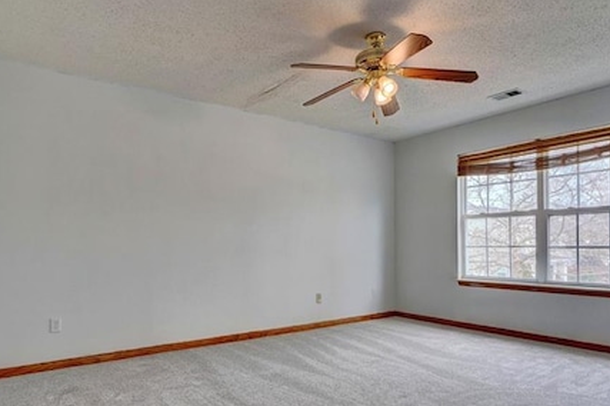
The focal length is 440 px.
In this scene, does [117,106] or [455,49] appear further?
[117,106]

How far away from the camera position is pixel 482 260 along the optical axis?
16.9 ft

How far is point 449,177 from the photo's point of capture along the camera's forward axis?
17.9 feet

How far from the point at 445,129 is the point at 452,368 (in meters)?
3.07

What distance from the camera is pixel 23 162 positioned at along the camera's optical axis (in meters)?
3.51

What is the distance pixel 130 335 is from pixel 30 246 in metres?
1.10

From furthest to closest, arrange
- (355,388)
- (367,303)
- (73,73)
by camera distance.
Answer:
(367,303) > (73,73) > (355,388)

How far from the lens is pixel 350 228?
5611mm

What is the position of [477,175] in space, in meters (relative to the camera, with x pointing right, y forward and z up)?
(2.01, 5.19, 0.31)

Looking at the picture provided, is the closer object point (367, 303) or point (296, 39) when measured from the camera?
point (296, 39)

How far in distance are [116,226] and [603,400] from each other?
389cm

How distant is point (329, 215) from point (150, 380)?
2927 millimetres

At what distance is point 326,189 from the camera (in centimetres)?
543

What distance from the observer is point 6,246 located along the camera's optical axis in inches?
133

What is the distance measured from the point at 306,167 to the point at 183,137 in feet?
4.99

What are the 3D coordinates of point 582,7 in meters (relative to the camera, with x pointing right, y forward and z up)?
(1.65, 2.76, 1.15)

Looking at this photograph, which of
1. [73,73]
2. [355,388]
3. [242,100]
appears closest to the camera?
[355,388]

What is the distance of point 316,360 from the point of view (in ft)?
12.1

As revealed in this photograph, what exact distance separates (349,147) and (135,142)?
106 inches

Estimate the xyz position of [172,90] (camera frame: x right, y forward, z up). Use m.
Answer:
(-1.22, 4.16, 1.01)

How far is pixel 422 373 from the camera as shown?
331cm

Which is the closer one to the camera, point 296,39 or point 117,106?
point 296,39

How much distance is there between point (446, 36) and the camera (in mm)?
3088
